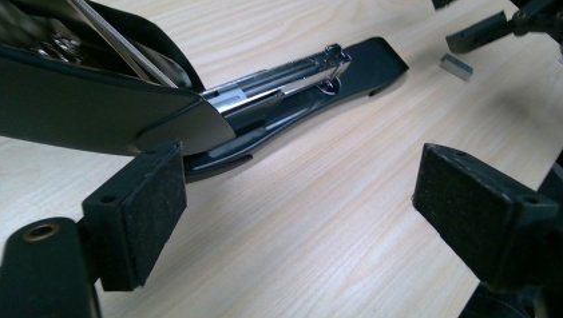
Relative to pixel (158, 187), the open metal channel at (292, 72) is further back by 0.111 m.
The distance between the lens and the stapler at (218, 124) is 0.140 m.
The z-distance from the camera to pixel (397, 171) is 0.238 m.
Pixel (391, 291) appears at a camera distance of 0.194 m.
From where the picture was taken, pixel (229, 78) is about 0.230 m away.
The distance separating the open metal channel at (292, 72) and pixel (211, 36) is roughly 0.093 m.
